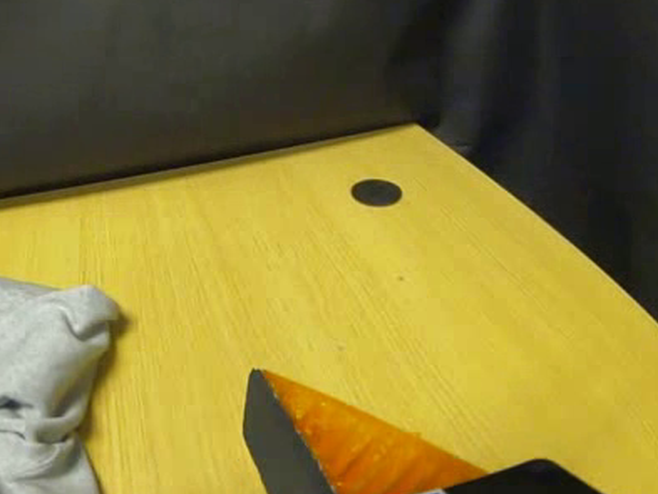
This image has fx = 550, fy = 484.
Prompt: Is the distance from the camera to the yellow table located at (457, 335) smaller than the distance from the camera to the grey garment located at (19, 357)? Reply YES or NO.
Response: NO

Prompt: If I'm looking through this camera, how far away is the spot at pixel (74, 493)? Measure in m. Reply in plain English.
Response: Somewhere near 0.274 m.

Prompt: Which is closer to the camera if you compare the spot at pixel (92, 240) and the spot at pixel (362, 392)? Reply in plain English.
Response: I'd say the spot at pixel (362, 392).

